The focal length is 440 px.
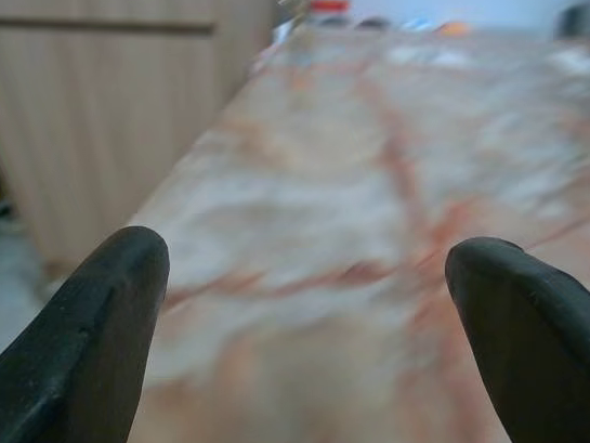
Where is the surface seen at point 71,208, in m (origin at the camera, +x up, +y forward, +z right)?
(0.032, 1.036, -0.535)

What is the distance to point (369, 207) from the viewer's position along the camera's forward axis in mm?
244

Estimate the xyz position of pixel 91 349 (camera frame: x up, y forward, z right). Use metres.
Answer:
(-0.018, 0.061, -0.029)

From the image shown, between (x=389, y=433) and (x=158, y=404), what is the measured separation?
71 millimetres

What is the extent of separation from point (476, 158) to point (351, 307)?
0.18 meters

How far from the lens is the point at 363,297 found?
182 millimetres

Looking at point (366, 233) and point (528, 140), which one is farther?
point (528, 140)

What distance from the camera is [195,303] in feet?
0.57

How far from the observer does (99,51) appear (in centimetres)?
82.5

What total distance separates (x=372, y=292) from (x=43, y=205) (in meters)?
1.07

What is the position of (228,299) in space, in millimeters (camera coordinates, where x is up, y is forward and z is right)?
(-31, 176, -27)

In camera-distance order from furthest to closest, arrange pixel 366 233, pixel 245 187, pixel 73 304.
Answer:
pixel 245 187, pixel 366 233, pixel 73 304

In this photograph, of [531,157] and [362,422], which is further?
[531,157]

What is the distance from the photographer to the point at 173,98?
85.8 centimetres

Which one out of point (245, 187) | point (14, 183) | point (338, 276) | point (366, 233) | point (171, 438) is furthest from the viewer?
point (14, 183)

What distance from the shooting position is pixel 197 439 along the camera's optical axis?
126 mm

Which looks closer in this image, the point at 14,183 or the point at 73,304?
the point at 73,304

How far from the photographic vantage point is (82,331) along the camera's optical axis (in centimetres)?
6.2

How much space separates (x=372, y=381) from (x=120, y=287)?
10.1 cm

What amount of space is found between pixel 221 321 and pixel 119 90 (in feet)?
2.69

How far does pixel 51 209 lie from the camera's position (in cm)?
104.6

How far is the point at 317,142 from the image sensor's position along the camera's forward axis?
0.32 m

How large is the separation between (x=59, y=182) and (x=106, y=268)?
1055 mm
